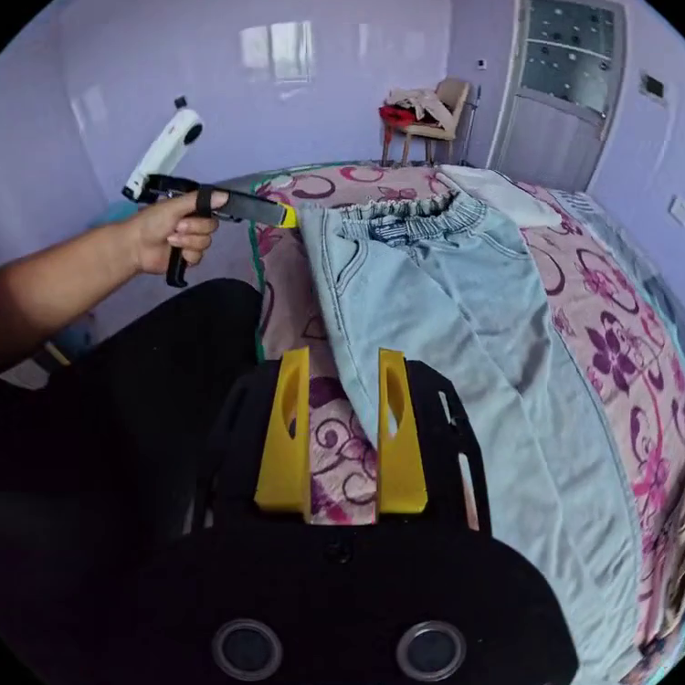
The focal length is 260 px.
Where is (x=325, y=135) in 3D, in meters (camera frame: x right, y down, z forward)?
(-0.157, -1.852, 1.877)

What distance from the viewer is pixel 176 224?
23.4cm

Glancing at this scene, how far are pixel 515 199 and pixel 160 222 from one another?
0.91m

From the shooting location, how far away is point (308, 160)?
2.07m

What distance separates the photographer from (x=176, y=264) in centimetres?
25.5

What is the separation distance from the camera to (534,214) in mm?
607

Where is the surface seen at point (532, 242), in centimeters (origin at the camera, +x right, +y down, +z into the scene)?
(49.4, -26.8, 53.5)

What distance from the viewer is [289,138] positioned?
6.044 feet

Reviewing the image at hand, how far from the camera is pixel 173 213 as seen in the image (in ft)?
0.74

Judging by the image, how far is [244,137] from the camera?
5.697 ft

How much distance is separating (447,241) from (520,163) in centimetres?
182.9

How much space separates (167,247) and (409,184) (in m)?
0.62

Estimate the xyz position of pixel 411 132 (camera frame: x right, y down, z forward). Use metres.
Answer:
(0.546, -1.698, 1.637)

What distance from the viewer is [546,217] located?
61.3cm

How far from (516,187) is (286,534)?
1097 millimetres

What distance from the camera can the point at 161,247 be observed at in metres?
0.25
